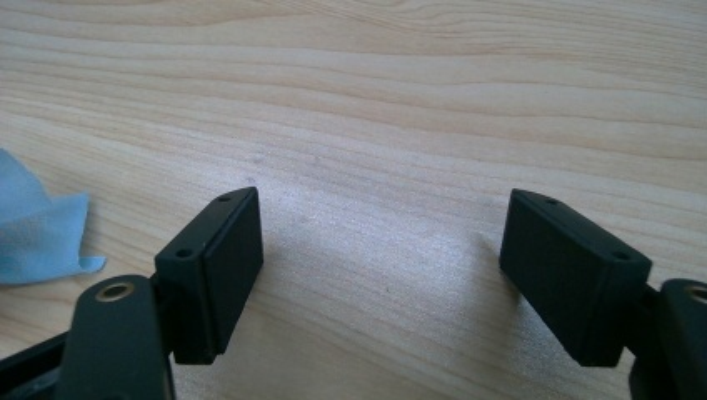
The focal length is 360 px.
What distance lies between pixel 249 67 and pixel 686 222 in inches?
6.12

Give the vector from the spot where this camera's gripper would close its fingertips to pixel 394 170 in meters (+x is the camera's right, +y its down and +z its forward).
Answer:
(0.005, -0.016, 0.005)

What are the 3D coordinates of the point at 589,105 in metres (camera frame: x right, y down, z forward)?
(0.086, -0.034, 0.132)

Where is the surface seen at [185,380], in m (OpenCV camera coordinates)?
(-0.040, 0.044, 0.087)

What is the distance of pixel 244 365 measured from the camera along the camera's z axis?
89mm

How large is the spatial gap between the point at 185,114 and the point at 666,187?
162mm

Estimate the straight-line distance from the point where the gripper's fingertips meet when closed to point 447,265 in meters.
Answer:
0.024

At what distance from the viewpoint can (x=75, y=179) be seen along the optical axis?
0.115m

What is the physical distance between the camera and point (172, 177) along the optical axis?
0.380 ft

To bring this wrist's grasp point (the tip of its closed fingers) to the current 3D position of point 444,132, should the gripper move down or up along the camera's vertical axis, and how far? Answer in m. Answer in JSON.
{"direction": "up", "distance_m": 0.030}

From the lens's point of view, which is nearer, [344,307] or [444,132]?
[344,307]

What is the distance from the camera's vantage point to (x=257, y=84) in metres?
0.135

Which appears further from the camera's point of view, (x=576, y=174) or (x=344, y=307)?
(x=576, y=174)

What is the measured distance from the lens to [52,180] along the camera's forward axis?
0.376ft

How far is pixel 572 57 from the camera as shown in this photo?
0.144 metres

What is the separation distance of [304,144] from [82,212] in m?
0.069

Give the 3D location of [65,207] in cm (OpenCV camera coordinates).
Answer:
(-8.4, 0.2, 10.5)

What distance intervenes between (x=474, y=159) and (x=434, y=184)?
17 millimetres

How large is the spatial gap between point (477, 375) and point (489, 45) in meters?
0.123

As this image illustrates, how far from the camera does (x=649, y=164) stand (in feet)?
0.392

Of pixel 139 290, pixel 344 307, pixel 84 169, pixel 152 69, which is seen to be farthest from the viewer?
pixel 152 69

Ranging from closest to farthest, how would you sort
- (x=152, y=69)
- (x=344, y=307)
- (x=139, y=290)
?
(x=139, y=290), (x=344, y=307), (x=152, y=69)

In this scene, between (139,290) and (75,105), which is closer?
(139,290)

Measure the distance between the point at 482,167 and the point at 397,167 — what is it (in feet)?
0.091

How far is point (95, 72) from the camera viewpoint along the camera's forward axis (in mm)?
138

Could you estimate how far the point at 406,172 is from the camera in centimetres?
11.7

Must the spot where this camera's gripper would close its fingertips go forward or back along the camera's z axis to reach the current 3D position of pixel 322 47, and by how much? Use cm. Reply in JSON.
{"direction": "forward", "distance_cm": 3.3}
